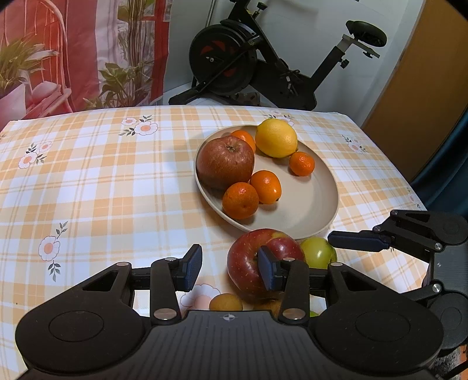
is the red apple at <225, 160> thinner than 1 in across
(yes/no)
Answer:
No.
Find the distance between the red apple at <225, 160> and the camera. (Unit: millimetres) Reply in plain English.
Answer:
In camera coordinates, the red apple at <225, 160> has a depth of 227 mm.
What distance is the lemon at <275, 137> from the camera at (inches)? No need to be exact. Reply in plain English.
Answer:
The lemon at <275, 137> sits 11 in from the camera.
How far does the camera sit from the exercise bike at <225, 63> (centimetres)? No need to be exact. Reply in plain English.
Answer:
The range from the camera to the exercise bike at <225, 63> is 111 cm.
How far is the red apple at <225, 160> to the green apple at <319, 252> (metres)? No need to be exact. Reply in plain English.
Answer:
The real-world distance between the red apple at <225, 160> and the green apple at <319, 252> is approximately 0.13 m.
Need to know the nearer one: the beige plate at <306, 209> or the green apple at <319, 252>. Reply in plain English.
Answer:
Of the green apple at <319, 252> and the beige plate at <306, 209>, the one nearer the lens is the green apple.
